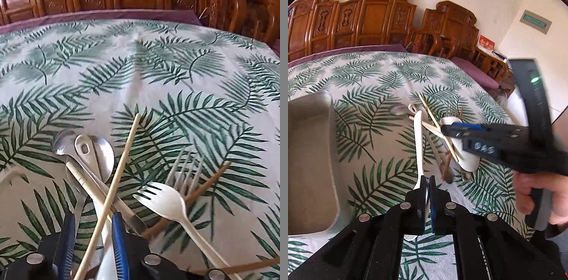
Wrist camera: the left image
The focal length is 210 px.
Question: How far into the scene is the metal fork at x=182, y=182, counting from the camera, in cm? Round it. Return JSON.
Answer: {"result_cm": 18}

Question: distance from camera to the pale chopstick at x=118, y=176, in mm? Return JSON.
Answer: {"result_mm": 171}

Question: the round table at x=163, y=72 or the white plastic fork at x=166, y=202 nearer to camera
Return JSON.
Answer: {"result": "white plastic fork"}

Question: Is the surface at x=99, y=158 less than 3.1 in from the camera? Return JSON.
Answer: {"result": false}

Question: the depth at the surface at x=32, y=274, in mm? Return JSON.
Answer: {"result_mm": 58}

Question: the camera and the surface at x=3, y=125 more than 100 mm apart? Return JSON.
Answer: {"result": true}

